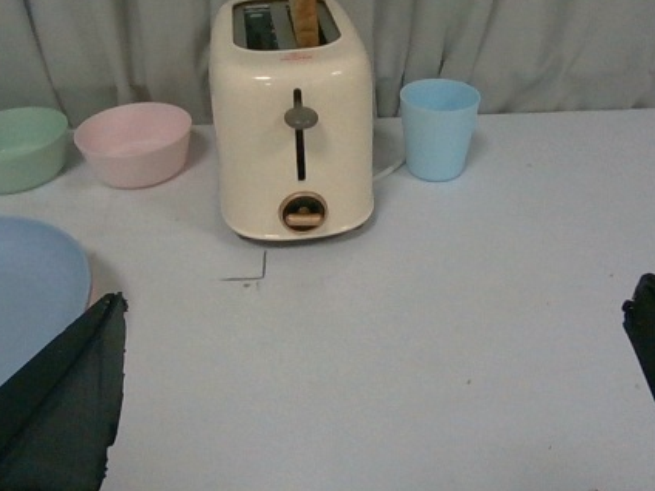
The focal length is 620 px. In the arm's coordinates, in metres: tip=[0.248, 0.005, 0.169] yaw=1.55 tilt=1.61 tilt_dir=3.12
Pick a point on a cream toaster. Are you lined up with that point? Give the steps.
Cream toaster: at (292, 105)
Spot straight below the gripper: below the image
Offset right in the image ≈ -0.021 m
Offset up in the image ≈ 0.348 m
Image right, in the arm's axes = (cos(yaw), sin(yaw)) = (cos(1.55), sin(1.55)) = (0.021, 1.000)
Image up, in the arm's axes = (-sin(yaw), cos(yaw)) = (-1.000, 0.021)
Move = offset right × image right + offset up × image up = -0.021 × (0.021, 1.000) + 0.348 × (-1.000, 0.021) = (-0.348, -0.014) m
New position = tip + move = (0.248, 0.005) + (-0.348, -0.014) = (-0.100, -0.009) m
Distance to move = √((-0.348)² + (-0.014)²) = 0.348 m
Lined up (within 0.02 m)? 0.348 ≥ 0.02, so no
